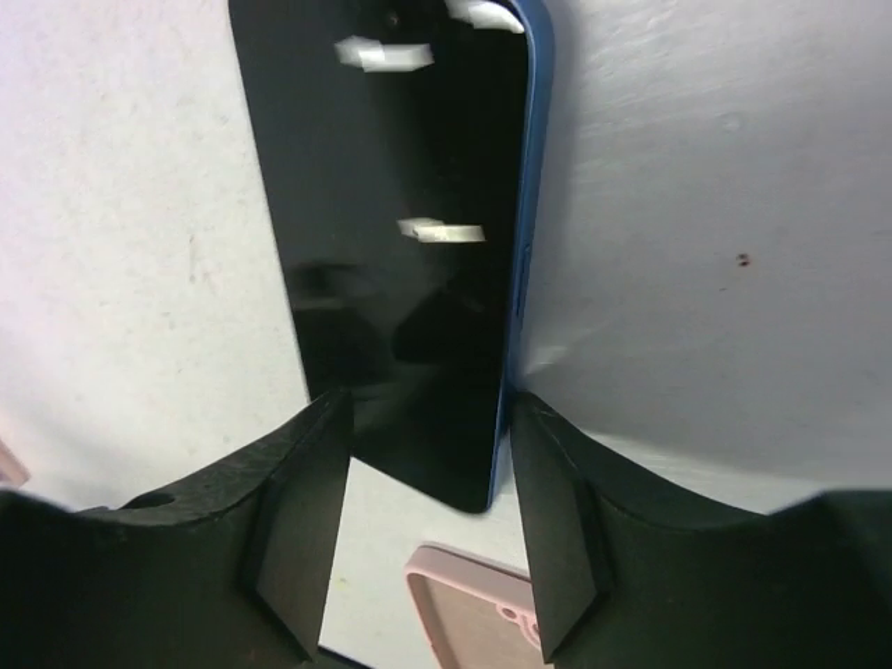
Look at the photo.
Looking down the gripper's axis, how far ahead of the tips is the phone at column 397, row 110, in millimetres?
16 millimetres

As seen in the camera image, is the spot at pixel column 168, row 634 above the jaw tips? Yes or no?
no

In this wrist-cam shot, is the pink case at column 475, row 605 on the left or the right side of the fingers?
right

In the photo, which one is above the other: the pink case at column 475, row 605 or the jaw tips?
the jaw tips

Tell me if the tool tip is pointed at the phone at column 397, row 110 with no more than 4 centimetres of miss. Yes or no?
no

